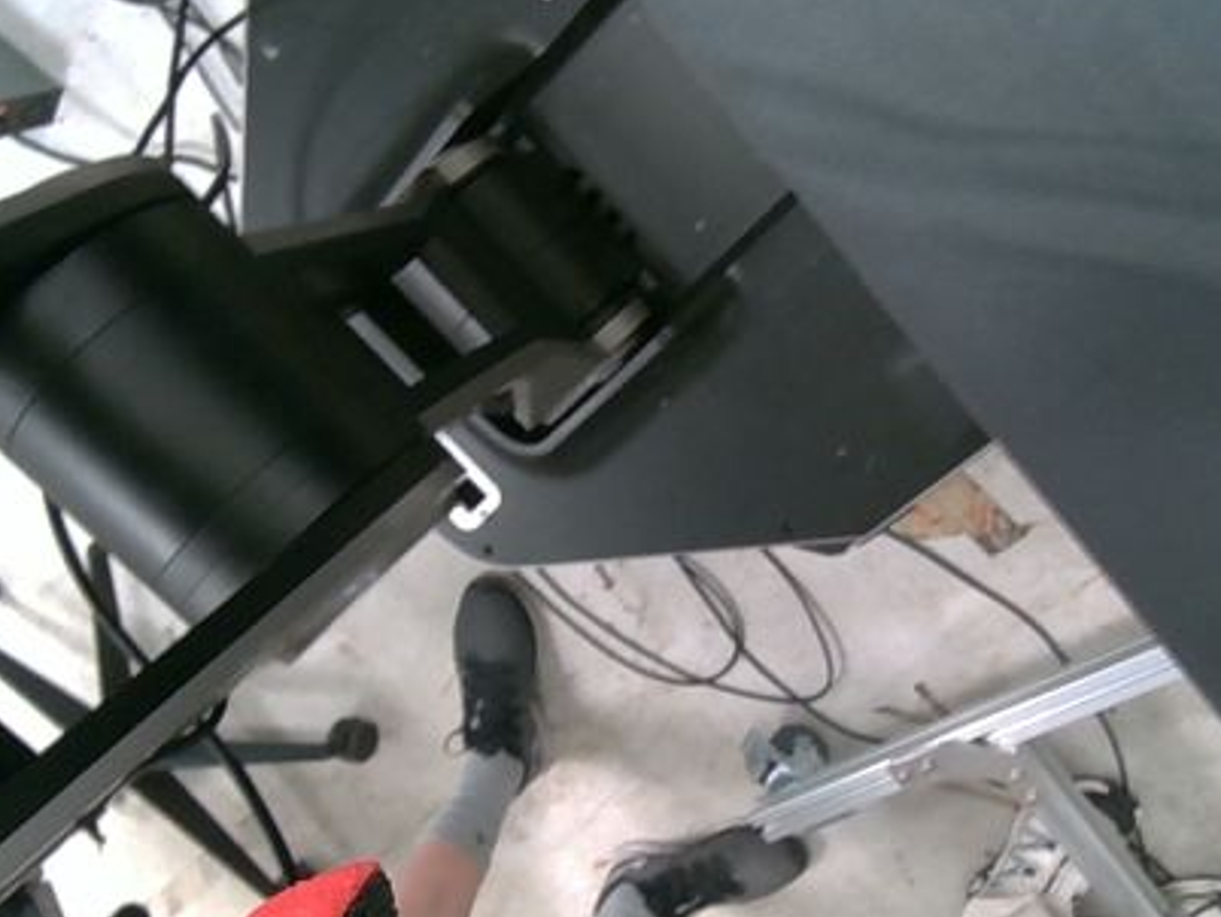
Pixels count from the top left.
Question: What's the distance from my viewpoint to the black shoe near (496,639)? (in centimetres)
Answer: ~149.5 centimeters

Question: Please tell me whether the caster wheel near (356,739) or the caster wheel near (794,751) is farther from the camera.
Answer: the caster wheel near (356,739)

